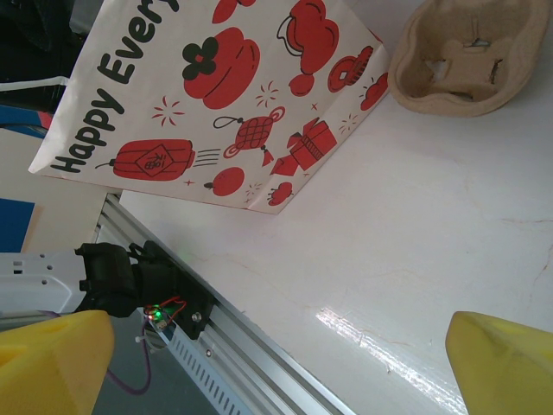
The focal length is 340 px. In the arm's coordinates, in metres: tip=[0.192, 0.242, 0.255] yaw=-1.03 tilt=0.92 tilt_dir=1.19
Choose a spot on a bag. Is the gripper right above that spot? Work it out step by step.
Bag: at (210, 101)
Going straight down, the gripper lands at: (461, 299)
Error right in the image ≈ -0.116 m
Error up in the image ≈ 0.141 m
Image right, in the arm's axes = (cos(yaw), sin(yaw)) = (cos(-1.03), sin(-1.03)) = (0.515, -0.857)
Image up, in the arm's axes = (-sin(yaw), cos(yaw)) = (0.857, 0.515)
Move = error right × image right + error up × image up = -0.116 × (0.515, -0.857) + 0.141 × (0.857, 0.515) = (0.061, 0.172) m
New position = tip + move = (0.192, 0.242) + (0.061, 0.172) = (0.253, 0.414) m
Distance to move = √(0.061² + 0.172²) = 0.182 m
Lined up (within 0.02 m)? 0.182 ≥ 0.02, so no
